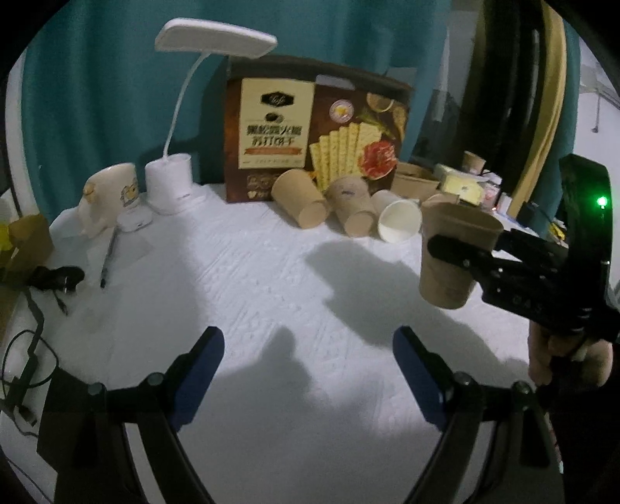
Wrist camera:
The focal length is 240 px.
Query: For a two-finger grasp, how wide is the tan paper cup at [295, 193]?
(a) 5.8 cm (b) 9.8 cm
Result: a
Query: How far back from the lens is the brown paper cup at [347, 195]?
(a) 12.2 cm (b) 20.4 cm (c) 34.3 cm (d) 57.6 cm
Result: c
